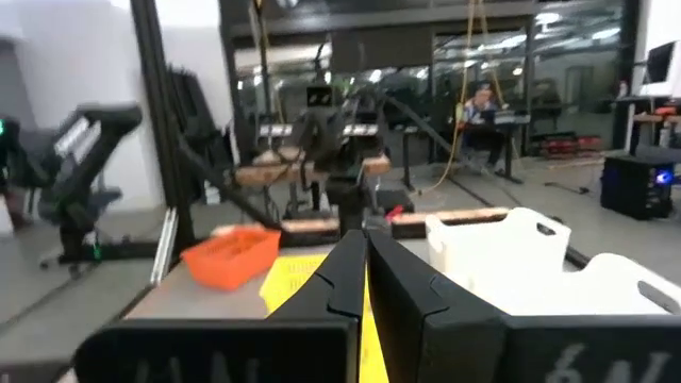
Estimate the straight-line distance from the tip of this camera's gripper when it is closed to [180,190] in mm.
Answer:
697

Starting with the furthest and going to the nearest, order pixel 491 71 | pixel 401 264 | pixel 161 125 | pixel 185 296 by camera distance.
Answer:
pixel 491 71, pixel 161 125, pixel 185 296, pixel 401 264

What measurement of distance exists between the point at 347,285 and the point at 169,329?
0.135ft

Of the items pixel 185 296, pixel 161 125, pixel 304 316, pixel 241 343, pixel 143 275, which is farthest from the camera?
pixel 161 125

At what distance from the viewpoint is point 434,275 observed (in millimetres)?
76

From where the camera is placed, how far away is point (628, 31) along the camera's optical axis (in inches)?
151.09

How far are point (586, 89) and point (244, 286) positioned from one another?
4.694 meters

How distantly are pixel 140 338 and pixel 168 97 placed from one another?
73.9 centimetres

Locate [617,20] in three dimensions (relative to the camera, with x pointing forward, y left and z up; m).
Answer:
(3.852, -3.125, 1.888)

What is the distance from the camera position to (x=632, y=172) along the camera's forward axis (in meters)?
2.512

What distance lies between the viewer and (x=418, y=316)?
0.063m

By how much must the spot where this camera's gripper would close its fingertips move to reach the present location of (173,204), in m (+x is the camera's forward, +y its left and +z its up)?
(0.606, 0.352, -0.014)

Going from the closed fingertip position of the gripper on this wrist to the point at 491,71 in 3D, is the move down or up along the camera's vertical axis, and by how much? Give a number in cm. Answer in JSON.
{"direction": "up", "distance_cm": 129.5}

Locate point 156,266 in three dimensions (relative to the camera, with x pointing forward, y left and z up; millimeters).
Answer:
(592, 312, -132)

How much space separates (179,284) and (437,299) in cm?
54.2

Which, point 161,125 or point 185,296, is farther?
point 161,125

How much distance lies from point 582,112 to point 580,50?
68.3 centimetres

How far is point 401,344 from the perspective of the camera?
0.073 m

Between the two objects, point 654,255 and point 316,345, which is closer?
point 316,345

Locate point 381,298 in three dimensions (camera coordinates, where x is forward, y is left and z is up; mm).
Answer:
(86, -11, -27)

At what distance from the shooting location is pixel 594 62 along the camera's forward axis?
3.879 m

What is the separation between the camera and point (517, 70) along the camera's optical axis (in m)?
3.791

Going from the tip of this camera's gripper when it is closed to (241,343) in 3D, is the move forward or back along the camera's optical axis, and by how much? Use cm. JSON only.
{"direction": "back", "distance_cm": 7.5}

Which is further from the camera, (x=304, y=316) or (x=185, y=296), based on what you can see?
(x=185, y=296)

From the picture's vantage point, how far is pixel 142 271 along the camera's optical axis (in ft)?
1.891

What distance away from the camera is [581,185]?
3025 mm

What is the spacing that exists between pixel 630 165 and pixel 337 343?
130.08 inches
